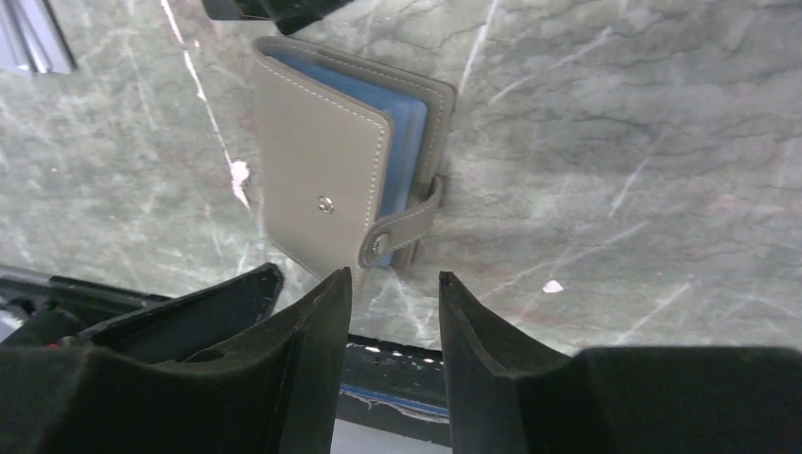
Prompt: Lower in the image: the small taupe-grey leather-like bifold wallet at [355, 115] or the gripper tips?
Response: the gripper tips

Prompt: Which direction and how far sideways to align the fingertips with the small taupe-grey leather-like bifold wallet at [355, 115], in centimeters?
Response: 1.3 left

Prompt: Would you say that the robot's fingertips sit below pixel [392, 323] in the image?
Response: no

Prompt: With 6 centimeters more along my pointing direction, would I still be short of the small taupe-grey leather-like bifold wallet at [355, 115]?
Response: no

